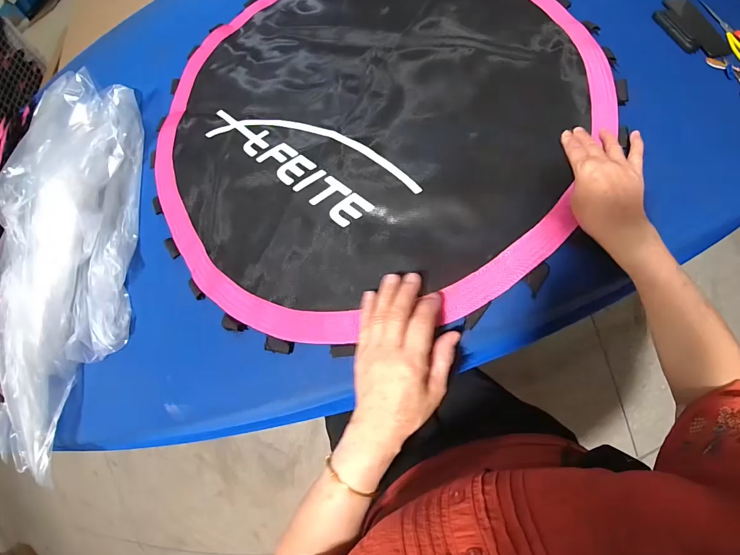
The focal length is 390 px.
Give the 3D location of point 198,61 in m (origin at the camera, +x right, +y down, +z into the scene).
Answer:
(-0.349, -0.375, 0.593)

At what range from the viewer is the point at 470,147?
456mm

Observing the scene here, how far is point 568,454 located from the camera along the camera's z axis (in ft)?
1.25

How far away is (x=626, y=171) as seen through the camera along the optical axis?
34.3 centimetres

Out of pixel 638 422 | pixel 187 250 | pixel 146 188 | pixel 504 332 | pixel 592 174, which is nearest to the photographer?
pixel 592 174

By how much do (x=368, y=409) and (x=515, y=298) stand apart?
0.20 m

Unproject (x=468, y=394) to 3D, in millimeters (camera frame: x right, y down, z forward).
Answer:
(138, 175, 543)

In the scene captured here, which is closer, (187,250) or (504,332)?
(504,332)

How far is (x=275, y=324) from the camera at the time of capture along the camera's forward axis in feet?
1.48

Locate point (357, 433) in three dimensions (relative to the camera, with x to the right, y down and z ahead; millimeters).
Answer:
(-20, 157, 371)

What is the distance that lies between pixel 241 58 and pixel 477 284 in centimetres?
55.3

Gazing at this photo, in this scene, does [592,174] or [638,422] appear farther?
[638,422]

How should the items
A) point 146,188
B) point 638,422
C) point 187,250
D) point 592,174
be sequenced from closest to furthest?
point 592,174 → point 187,250 → point 146,188 → point 638,422

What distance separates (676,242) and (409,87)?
43.1cm

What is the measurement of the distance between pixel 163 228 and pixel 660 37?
88.4 cm

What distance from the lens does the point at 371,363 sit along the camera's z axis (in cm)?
37.4

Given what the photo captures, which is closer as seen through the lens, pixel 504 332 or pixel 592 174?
pixel 592 174

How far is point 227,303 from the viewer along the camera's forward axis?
18.58 inches

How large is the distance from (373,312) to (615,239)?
0.26m

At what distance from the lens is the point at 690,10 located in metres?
0.43

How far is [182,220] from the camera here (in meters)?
0.52

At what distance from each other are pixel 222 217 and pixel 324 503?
380mm

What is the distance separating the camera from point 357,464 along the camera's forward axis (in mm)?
365
